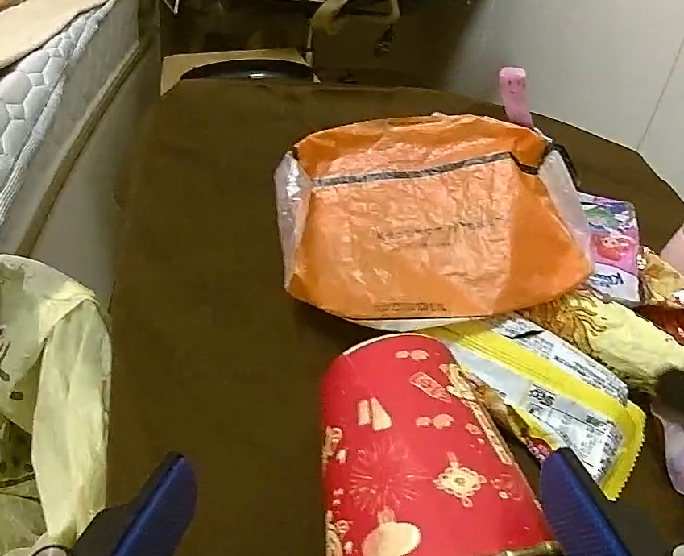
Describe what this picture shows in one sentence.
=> A gripper with two dark blue fingers reaches over a brown surface holding a red cylindrical container with gold designs, an orange plastic package, and various wrappers, with a mattress edge and a pale yellow bag on the left.
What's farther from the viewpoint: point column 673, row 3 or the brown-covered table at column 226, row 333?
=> It would be point column 673, row 3.
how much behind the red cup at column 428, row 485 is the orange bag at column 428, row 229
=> I'd say 0.119 meters.
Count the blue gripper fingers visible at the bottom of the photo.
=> There are two blue gripper fingers.
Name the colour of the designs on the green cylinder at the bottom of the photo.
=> The cylinder is red, not green; its designs are gold.
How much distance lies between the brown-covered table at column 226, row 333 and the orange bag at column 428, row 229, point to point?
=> Straight line: 0.104 meters.
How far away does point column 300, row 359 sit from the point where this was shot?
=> Approximately 0.207 meters.
